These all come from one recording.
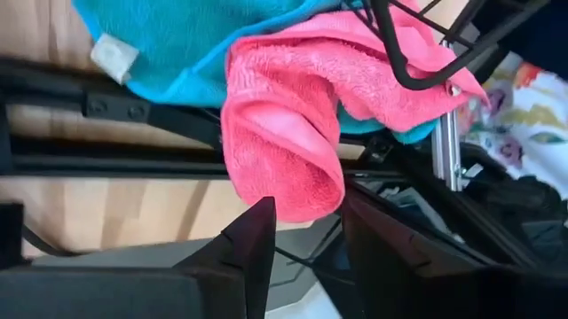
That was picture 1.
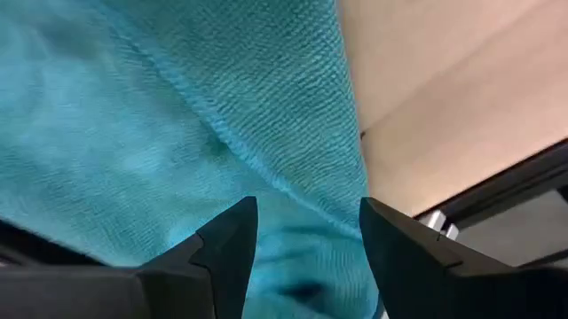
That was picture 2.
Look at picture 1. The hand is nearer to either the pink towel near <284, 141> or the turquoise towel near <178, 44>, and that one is the pink towel.
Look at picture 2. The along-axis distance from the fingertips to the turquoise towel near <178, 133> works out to 1.6 cm.
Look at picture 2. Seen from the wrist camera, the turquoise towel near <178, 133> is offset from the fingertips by 5.4 cm to the left.
